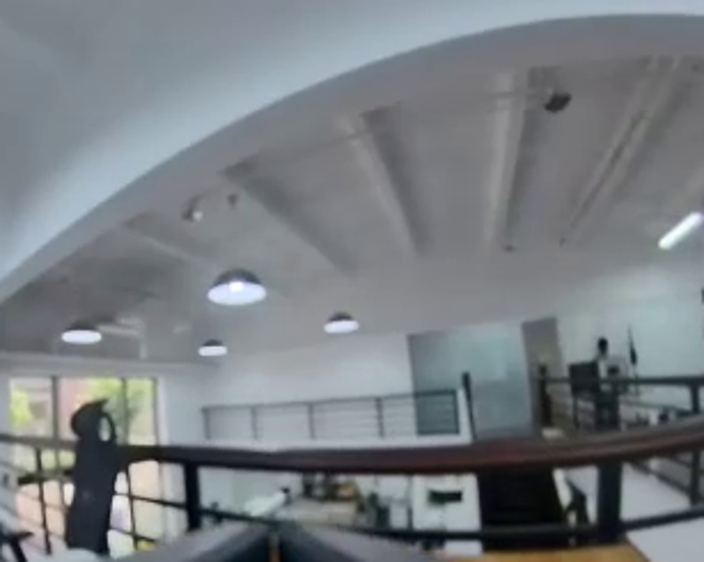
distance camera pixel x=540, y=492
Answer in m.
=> 4.24 meters
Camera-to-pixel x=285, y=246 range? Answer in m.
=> 5.61 meters
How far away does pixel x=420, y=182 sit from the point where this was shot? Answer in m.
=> 4.72 meters
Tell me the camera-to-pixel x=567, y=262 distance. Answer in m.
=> 6.07 meters
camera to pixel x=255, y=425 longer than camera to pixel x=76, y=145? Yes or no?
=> Yes
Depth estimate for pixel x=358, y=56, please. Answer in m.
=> 1.11 meters
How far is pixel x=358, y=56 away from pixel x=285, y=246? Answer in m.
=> 4.64 meters
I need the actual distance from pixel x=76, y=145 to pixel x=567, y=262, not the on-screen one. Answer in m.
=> 7.06 meters
